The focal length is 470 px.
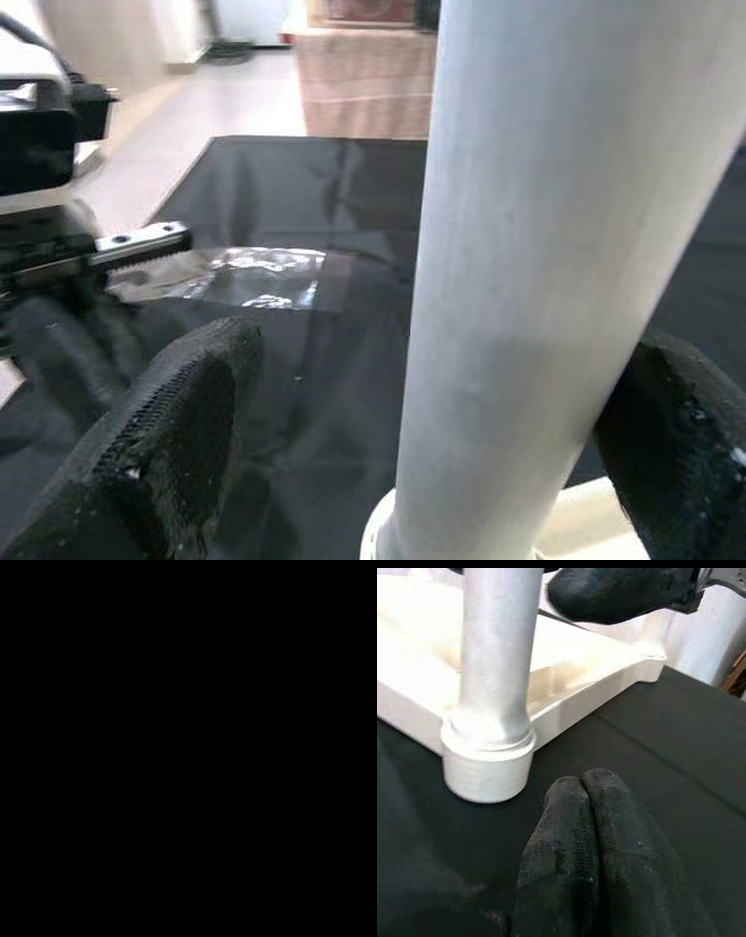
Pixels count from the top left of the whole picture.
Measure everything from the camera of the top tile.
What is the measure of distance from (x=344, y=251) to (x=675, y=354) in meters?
0.275

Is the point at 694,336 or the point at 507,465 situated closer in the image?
the point at 507,465

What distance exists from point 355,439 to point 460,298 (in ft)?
0.565

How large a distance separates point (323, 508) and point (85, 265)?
137mm

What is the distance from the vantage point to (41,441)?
0.696 ft

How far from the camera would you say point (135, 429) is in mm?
61

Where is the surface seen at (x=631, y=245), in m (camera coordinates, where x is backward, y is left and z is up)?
(-0.053, -0.029, 0.003)

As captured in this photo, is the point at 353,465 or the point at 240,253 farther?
the point at 240,253

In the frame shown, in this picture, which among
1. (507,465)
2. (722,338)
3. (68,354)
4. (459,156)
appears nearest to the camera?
(459,156)

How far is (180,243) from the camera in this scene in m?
0.220

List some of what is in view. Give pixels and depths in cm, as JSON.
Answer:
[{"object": "leg", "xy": [525, 293], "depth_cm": 5.9}]

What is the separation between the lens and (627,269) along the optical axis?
5.5 cm

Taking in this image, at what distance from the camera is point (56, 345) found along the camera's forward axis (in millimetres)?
167

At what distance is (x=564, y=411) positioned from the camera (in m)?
0.071

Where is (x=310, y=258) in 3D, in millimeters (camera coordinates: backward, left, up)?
(-329, 47, 12)

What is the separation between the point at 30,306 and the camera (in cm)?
17.1

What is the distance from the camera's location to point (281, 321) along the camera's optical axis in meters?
0.280

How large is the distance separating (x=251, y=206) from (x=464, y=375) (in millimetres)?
342
